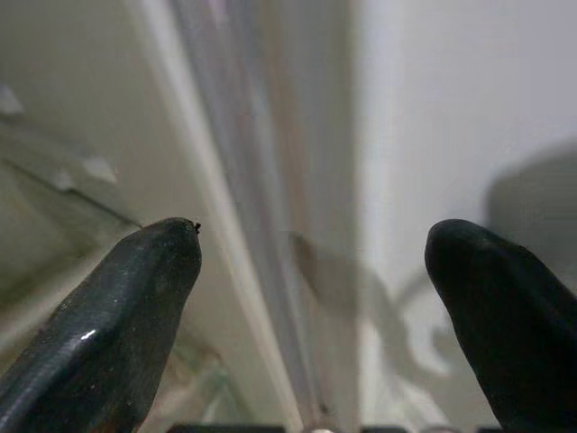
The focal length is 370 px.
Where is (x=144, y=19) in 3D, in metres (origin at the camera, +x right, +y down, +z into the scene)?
(-0.047, -0.062, 0.115)

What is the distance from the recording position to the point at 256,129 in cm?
13.1

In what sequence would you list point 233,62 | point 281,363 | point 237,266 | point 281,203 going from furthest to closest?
1. point 281,363
2. point 237,266
3. point 281,203
4. point 233,62

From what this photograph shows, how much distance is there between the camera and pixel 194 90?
130 mm

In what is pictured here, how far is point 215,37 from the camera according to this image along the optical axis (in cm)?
11.3

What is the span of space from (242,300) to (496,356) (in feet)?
0.58

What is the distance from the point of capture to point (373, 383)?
0.22 meters

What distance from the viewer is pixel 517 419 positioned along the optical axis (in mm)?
69

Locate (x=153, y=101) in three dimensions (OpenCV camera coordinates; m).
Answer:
(-0.053, -0.043, 0.139)

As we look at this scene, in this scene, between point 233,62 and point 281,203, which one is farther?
point 281,203

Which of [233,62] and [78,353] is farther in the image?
[233,62]

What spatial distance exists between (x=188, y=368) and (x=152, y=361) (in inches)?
12.89

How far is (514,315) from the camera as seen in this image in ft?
0.22

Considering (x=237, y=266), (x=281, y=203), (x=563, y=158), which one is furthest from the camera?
(x=237, y=266)

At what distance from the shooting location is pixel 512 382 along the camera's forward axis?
0.07 metres

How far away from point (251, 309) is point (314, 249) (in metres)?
0.09

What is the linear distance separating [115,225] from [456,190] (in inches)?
9.58

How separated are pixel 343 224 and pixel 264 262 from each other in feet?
0.21

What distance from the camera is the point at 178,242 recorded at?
0.08 metres

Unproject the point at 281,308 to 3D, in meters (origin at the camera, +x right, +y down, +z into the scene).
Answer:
(-0.007, 0.054, 0.214)

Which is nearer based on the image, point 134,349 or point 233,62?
point 134,349

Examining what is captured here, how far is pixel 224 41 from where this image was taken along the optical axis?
0.11 metres
